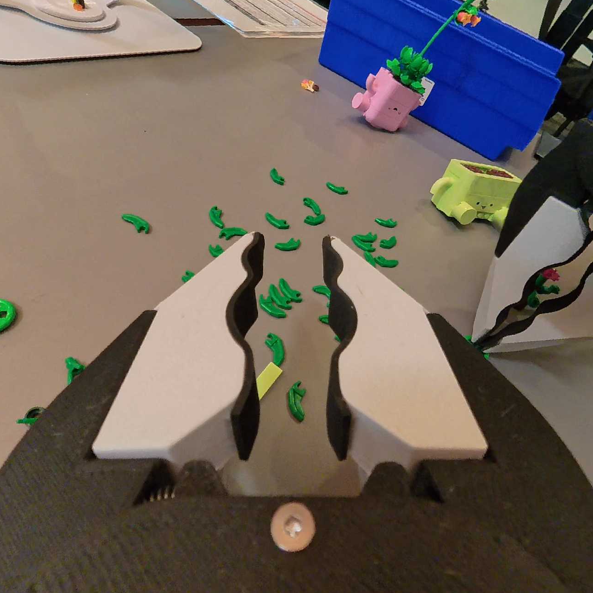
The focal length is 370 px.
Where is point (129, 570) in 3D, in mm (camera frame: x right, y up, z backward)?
(-21, -34, -49)

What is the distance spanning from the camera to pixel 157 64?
0.350 m

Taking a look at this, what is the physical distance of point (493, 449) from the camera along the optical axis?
0.215 feet

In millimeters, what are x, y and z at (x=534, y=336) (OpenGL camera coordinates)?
(128, -20, -199)

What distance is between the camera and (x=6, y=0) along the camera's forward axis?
319 mm

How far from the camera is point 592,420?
0.236 meters

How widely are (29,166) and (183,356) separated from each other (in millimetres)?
222

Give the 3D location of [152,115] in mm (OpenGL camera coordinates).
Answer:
(-119, 152, -297)

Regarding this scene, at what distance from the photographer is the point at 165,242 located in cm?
22.2

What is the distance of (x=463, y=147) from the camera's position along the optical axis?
446mm

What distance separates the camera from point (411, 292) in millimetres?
260

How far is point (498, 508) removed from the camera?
0.058m

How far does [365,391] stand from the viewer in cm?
7.5
